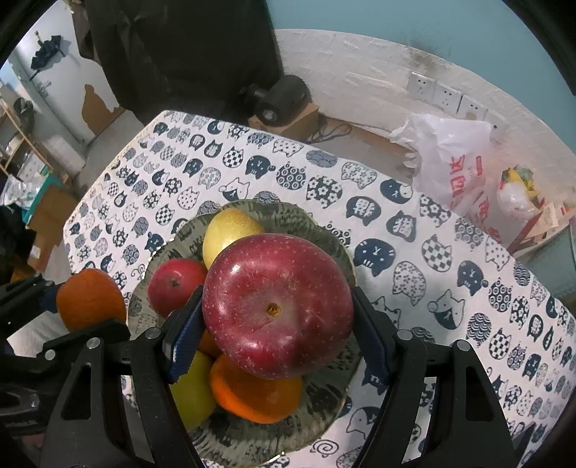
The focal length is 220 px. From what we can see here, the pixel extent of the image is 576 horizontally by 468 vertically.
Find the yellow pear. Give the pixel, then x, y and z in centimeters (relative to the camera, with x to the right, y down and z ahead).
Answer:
(230,230), at (-4.0, -0.2, 18.4)

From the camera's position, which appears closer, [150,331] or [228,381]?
[150,331]

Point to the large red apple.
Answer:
[277, 306]

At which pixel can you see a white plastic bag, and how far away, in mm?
[450,162], 418 mm

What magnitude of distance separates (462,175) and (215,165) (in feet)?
1.953

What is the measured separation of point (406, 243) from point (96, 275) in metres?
0.243

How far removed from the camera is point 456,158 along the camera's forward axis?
1.322 feet

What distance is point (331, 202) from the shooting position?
9.52 inches

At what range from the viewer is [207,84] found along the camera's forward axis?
547 millimetres

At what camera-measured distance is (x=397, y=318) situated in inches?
6.64

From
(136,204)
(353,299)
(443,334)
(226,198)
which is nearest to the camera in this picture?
(353,299)

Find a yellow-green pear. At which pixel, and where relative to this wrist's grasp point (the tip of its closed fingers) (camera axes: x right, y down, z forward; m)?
(192, 392), offset (-0.063, 0.078, -0.009)

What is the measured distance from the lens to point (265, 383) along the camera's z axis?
0.373 feet

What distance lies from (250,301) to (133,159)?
1.575 ft

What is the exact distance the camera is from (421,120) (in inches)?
17.18

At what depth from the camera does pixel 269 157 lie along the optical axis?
0.941 feet

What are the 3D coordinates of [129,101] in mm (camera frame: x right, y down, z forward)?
(-532, -468, 553)

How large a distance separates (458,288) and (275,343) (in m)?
0.207

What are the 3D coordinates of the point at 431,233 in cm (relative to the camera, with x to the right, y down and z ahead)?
(15.8, 0.0, 19.1)

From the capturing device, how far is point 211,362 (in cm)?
14.7

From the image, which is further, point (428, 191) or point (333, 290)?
point (428, 191)
